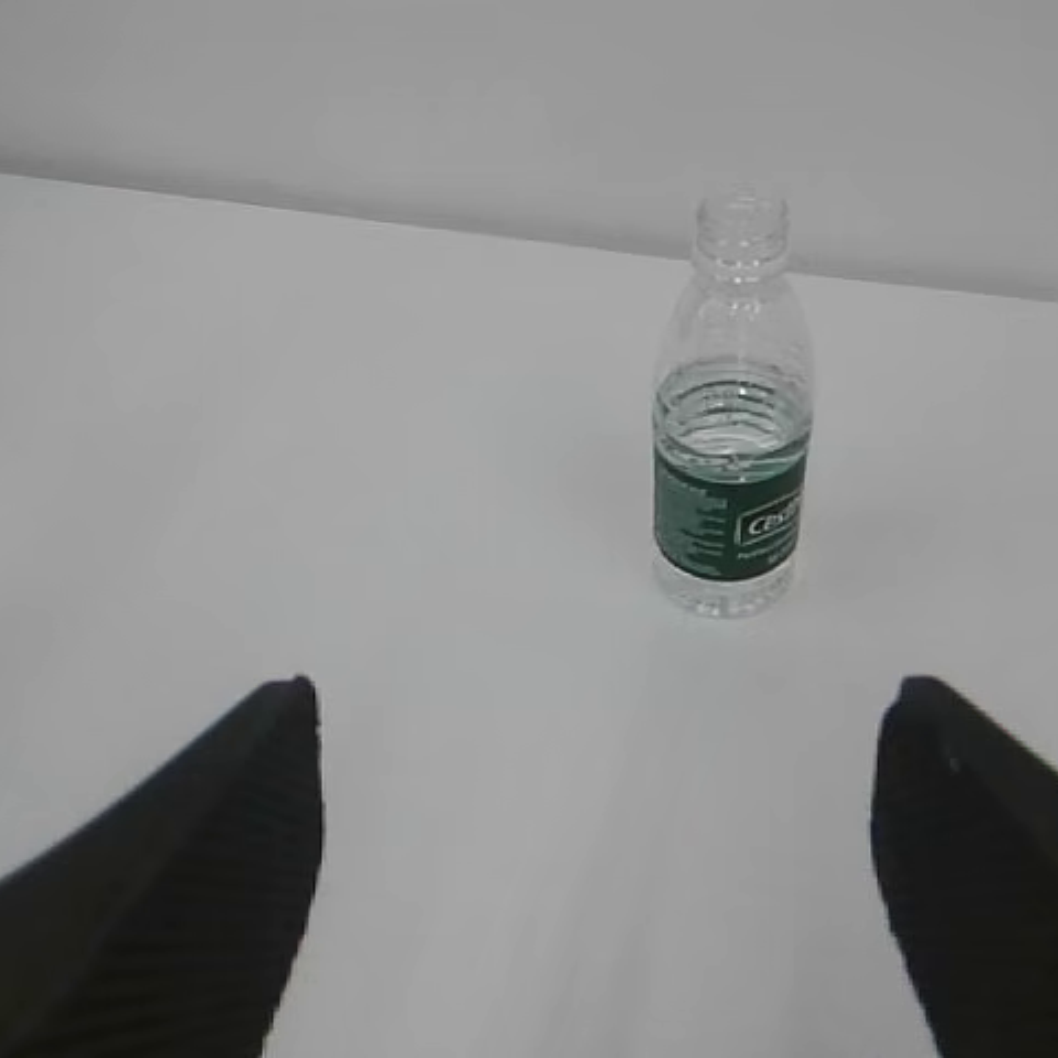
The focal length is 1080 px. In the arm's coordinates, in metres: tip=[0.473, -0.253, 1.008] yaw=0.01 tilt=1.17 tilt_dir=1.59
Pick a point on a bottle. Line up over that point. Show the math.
Bottle: at (730, 417)
Going straight down, the gripper lands: below the picture
Error right in the picture ≈ 0.050 m
Error up in the picture ≈ 0.209 m
Picture right, in the arm's axes = (cos(yaw), sin(yaw)) = (cos(0.01), sin(0.01)) = (1.000, 0.010)
Picture up, in the arm's axes = (-sin(yaw), cos(yaw)) = (-0.010, 1.000)
Move = error right × picture right + error up × picture up = 0.050 × (1.000, 0.010) + 0.209 × (-0.010, 1.000) = (0.048, 0.209) m
Target = tip + move = (0.473, -0.253) + (0.048, 0.209) = (0.521, -0.044) m
Length of the move = √(0.048² + 0.209²) = 0.214 m
Already lined up (within 0.02 m)? 0.214 ≥ 0.02, so no
